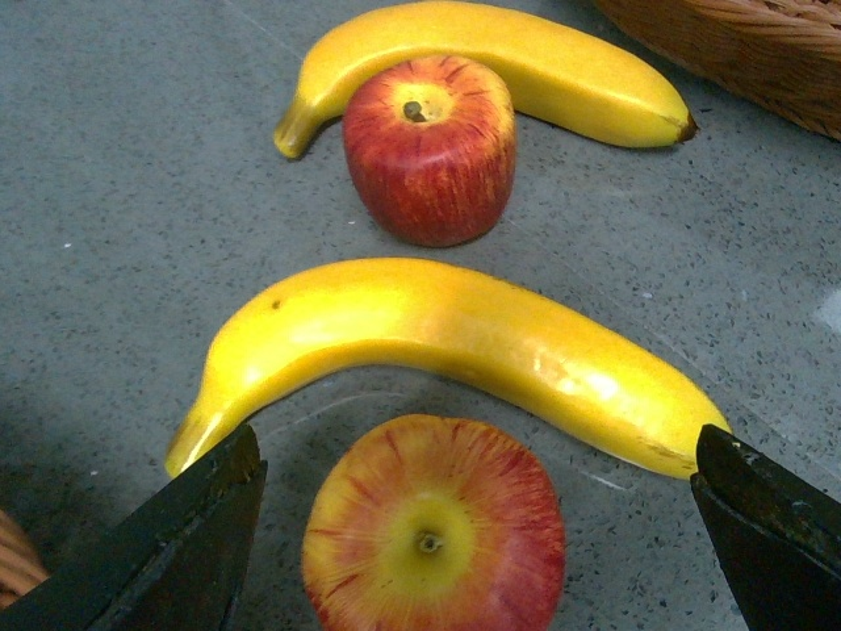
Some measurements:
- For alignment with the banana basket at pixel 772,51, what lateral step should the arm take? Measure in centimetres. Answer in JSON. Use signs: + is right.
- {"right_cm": 14.4}
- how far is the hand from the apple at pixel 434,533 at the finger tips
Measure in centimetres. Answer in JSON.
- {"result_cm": 3.8}
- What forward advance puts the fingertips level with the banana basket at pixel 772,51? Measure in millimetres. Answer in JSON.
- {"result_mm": 176}
